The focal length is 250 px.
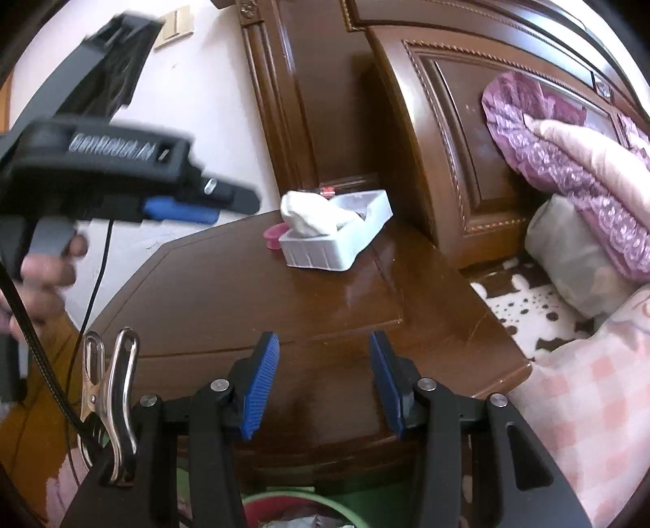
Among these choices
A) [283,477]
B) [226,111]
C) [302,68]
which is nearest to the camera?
[283,477]

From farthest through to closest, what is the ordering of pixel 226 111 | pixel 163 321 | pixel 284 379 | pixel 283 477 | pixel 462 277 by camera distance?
pixel 226 111
pixel 163 321
pixel 462 277
pixel 284 379
pixel 283 477

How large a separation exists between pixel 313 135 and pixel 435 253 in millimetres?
274

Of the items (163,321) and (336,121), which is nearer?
(163,321)

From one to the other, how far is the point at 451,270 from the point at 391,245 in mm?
73

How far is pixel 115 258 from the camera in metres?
0.457

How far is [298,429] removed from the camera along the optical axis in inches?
4.35

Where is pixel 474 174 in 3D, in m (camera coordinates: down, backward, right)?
(-0.115, -0.238, 0.174)

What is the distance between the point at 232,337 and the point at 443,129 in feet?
0.989

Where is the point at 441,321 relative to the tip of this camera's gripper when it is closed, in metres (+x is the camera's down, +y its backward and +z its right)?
(-0.004, -0.023, 0.076)

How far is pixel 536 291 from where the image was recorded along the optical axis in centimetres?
21.8

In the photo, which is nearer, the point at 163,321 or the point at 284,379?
the point at 284,379

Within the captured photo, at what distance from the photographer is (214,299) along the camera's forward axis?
0.746ft

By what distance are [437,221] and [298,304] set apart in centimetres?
17.0

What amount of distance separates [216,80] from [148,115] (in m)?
0.153

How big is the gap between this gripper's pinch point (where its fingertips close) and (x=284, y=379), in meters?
0.039

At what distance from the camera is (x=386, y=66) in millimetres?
220

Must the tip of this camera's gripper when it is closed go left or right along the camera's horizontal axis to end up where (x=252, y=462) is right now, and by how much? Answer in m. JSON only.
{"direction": "left", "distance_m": 0.039}

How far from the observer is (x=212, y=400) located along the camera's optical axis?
61 millimetres

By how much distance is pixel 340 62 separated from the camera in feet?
0.962

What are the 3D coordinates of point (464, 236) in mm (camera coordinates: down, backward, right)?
(-41, -245, 154)

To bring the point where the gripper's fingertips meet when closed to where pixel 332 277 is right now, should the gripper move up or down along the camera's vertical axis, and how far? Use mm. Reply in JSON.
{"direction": "up", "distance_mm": 33}

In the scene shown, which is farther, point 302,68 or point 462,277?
point 302,68

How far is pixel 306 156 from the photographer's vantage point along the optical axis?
37.0cm

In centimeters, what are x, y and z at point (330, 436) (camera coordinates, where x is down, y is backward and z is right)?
(8.0, -10.5, 0.2)

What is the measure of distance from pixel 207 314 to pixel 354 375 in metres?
0.145

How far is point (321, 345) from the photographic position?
158 millimetres
